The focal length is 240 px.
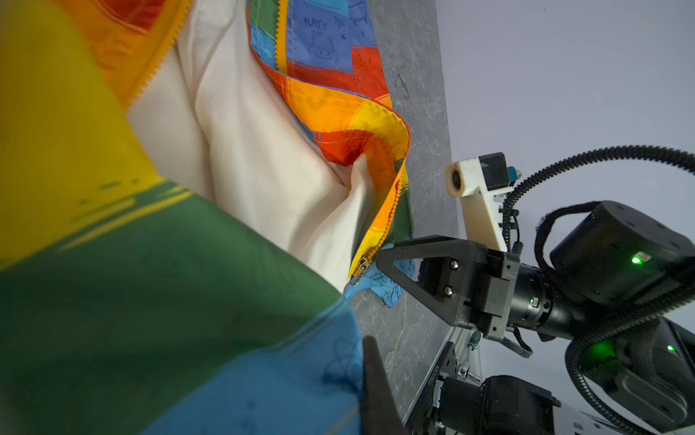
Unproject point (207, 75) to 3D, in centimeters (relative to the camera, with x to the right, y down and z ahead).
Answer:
(-6.8, -6.2, 11.7)

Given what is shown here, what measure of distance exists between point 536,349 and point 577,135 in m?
0.456

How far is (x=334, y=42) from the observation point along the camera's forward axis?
225 mm

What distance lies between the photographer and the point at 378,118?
0.630 feet

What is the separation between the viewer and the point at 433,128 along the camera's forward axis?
0.474m

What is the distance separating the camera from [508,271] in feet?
0.542

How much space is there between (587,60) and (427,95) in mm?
300

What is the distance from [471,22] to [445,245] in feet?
1.895

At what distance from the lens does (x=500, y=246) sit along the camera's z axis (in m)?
0.187

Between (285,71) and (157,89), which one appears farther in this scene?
(285,71)

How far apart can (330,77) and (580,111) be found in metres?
0.528

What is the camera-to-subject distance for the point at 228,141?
0.397 feet

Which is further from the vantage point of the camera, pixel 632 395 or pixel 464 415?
pixel 632 395

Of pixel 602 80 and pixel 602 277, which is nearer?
pixel 602 277

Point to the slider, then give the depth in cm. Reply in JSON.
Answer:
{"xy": [360, 268], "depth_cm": 20.2}

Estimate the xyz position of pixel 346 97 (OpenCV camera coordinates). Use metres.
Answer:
(-0.003, -0.076, 0.172)

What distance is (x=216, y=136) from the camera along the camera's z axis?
119 mm

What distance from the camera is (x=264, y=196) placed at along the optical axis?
0.470 feet
